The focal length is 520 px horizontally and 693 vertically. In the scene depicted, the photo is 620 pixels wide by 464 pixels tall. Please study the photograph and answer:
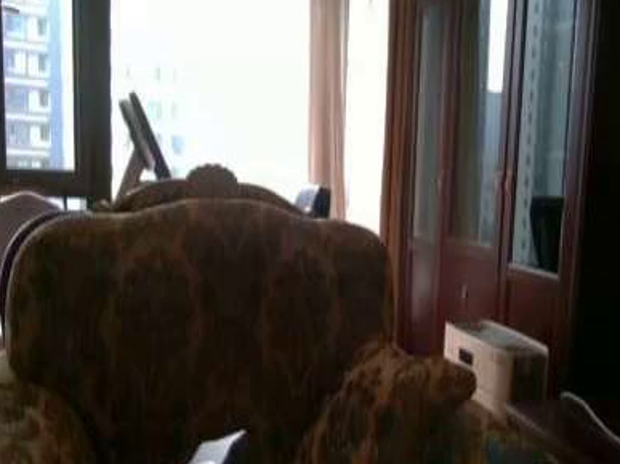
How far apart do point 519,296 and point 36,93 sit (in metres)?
2.805

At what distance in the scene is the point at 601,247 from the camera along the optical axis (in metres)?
1.993

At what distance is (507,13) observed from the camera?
2.394 metres

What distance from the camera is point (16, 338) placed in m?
1.190

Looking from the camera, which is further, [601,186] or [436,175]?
[436,175]

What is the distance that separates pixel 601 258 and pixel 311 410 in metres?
1.343

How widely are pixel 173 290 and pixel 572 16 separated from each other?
5.703ft

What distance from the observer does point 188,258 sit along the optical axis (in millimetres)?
1301

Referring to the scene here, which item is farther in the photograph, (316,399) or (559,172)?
(559,172)

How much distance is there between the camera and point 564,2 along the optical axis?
2.088 meters

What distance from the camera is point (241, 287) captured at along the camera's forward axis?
1.334 metres

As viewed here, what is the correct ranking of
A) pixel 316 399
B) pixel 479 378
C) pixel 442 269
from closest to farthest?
pixel 316 399 → pixel 479 378 → pixel 442 269

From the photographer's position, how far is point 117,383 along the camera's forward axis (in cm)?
121.9

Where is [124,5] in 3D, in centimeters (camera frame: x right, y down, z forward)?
(-109.9, -101.1, 324.1)

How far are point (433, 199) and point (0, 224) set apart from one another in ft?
7.789

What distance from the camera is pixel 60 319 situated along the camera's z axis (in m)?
1.200

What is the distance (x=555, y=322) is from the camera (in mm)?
2062

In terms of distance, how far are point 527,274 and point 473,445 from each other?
1412mm

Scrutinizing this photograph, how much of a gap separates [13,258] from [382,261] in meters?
0.927

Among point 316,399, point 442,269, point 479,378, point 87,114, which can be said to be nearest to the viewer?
point 316,399

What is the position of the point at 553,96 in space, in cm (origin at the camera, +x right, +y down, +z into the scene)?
(101.4, -41.9, 213.9)

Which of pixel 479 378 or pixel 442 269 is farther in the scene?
pixel 442 269

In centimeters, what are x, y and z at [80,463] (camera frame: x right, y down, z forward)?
(-46.8, 35.7, 106.8)
